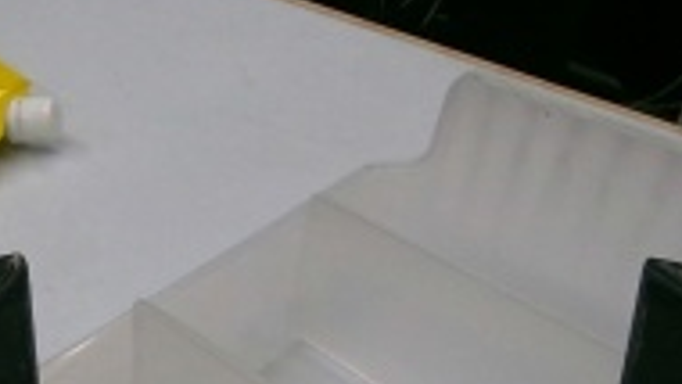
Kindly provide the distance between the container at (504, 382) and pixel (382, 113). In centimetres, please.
~23.4 centimetres.
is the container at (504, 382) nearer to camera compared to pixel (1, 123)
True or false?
True.
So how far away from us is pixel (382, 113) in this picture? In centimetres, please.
~44.1 centimetres.
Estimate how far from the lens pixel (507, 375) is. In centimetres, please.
~22.9 centimetres.
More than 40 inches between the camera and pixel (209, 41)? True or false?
False.
